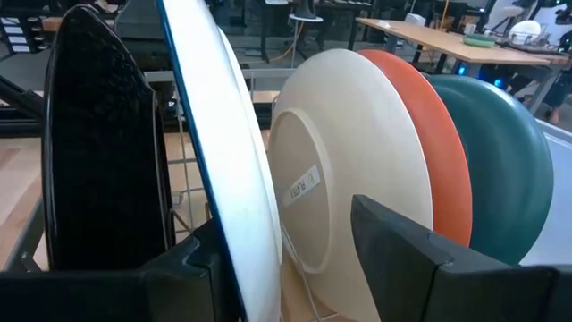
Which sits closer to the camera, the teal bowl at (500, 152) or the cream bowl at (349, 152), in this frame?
the cream bowl
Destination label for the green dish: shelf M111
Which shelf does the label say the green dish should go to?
The green dish should go to shelf M111.
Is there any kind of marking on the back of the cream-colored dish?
Yes, a small white label with dark writing is stuck on it.
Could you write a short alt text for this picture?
Colorful dishes stand upright in a wire rack, seen between dark gripper fingers.
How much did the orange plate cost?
Can't tell from the photo.
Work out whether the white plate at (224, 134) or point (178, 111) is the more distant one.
point (178, 111)
